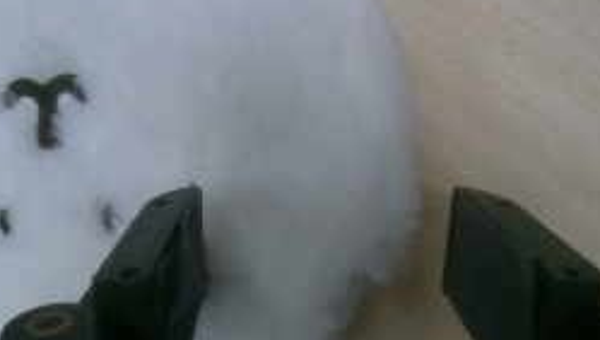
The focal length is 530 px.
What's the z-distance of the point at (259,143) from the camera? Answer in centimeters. Its depth is about 11.3 cm.
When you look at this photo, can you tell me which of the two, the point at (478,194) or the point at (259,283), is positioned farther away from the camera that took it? The point at (259,283) is deeper.
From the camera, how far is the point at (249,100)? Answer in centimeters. 11.4 cm from the camera.
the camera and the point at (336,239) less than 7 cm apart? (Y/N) N
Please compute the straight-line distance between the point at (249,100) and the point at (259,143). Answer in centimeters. They're about 1.0 cm apart.
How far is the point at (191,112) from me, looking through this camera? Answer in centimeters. 12.0 cm.
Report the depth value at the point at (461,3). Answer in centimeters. About 12.0 cm from the camera.
